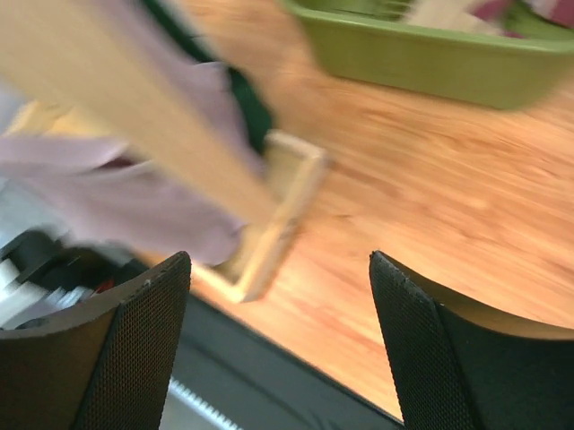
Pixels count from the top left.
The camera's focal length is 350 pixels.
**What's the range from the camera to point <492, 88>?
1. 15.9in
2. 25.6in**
1

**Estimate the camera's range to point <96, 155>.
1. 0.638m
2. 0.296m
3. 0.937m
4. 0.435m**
2

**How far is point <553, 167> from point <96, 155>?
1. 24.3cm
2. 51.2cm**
2

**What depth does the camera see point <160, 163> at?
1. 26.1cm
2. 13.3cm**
1

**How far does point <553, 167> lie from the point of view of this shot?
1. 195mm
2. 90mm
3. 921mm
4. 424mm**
4

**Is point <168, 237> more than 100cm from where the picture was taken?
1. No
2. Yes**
1

